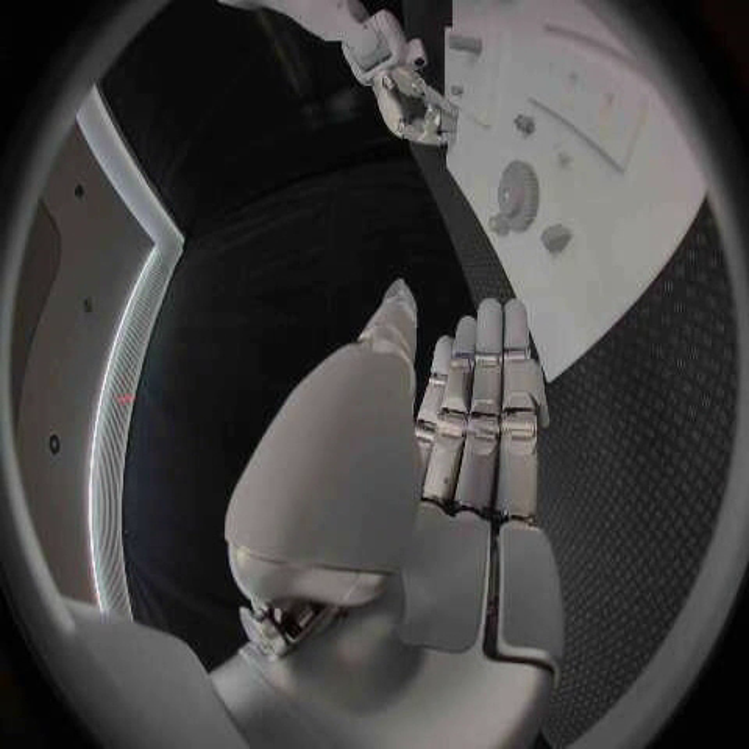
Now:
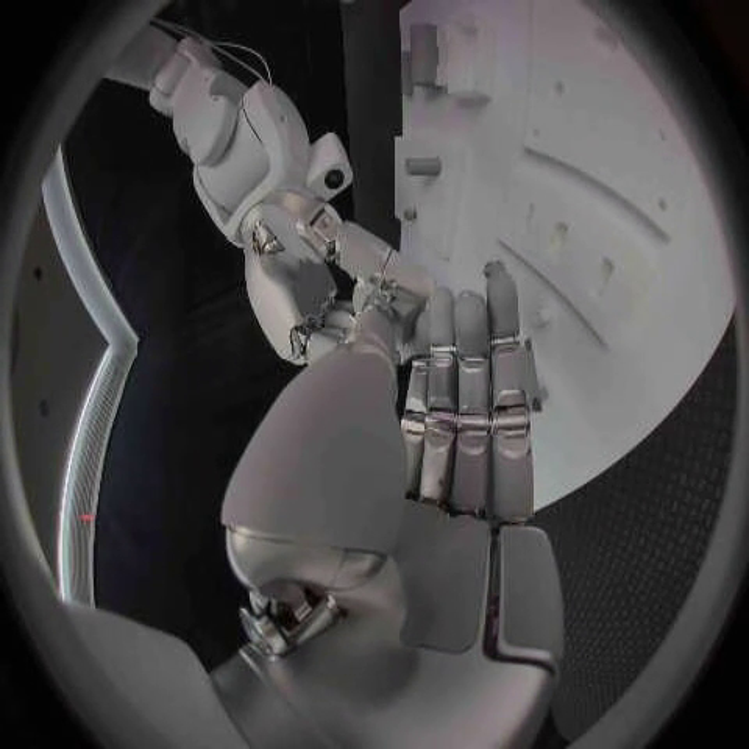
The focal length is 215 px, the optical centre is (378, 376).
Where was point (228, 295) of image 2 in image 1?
[276, 191]
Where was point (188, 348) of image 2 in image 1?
[234, 239]
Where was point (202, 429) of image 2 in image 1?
[243, 308]
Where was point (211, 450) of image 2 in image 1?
[250, 325]
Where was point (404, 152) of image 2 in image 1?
[454, 39]
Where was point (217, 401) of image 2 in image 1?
[260, 283]
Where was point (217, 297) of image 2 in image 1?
[265, 193]
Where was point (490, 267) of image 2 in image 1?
[518, 115]
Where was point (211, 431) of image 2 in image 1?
[252, 309]
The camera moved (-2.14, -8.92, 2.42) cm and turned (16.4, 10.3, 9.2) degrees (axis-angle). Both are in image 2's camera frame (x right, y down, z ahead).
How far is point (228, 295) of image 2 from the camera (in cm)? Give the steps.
In image 1: (276, 191)
Lens distortion: too large to triangulate
Depth by eye ≈ 126.6 cm
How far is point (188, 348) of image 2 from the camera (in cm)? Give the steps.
In image 1: (234, 239)
Lens distortion: too large to triangulate
Depth by eye ≈ 101.4 cm
